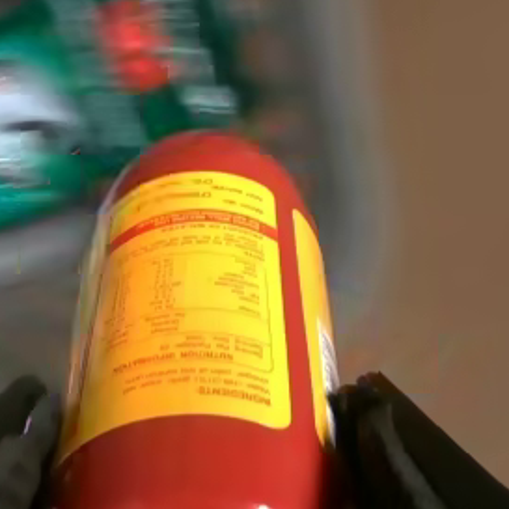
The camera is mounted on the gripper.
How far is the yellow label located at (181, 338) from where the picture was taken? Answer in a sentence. Relative to the camera, the yellow label located at (181, 338) sits at a depth of 79 mm.
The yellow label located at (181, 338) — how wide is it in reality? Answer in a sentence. The estimated width of the yellow label located at (181, 338) is 31 mm.
